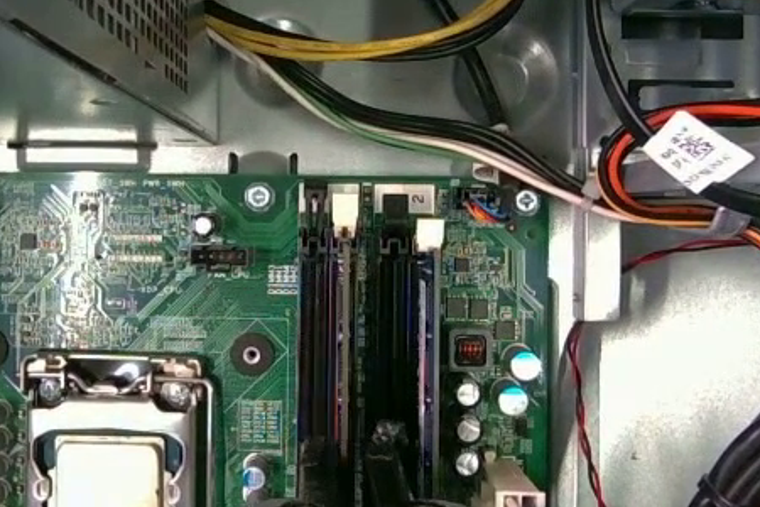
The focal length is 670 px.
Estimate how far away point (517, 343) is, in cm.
17.8
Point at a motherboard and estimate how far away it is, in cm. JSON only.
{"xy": [31, 365], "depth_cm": 18.1}
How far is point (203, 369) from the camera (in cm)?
18.2
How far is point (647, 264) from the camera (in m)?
0.193
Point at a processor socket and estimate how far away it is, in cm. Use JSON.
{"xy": [120, 425], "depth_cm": 17.9}
